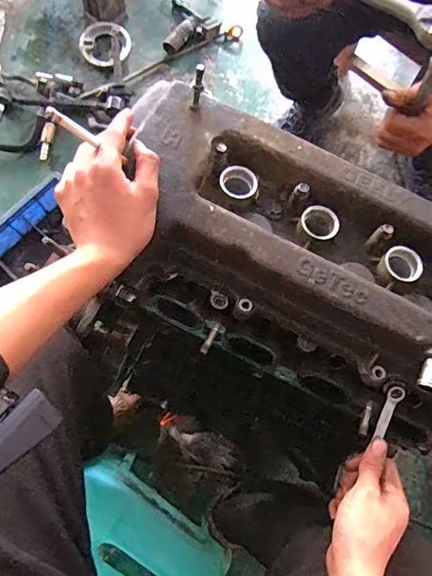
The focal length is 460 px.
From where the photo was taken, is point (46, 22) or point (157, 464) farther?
point (46, 22)

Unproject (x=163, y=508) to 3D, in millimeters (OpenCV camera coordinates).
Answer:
(-89, 376, 784)

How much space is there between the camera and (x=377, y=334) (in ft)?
1.398

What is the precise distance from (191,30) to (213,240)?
3.027 ft

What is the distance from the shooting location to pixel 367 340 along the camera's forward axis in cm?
43.2

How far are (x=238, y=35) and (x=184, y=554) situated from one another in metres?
1.135

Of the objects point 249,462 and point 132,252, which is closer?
point 132,252

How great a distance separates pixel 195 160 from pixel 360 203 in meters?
0.163

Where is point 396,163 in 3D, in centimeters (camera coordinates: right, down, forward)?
(43.1, -29.7, 109.8)

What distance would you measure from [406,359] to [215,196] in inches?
9.37

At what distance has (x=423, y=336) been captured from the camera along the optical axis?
40.4cm

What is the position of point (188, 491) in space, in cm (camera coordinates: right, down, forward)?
(-5.4, 40.3, 90.9)

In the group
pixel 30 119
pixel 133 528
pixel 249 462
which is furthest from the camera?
pixel 30 119

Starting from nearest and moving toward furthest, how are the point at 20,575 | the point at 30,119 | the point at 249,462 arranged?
the point at 20,575 → the point at 249,462 → the point at 30,119

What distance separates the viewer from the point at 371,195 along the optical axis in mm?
438

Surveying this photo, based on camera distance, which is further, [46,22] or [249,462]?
[46,22]

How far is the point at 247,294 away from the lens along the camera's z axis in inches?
17.35

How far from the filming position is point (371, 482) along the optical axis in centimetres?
41.8

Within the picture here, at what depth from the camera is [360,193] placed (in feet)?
1.439

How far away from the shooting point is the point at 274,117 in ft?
3.706

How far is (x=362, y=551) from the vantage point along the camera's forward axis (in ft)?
1.260

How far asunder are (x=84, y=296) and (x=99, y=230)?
0.063 meters

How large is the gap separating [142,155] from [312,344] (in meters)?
0.238
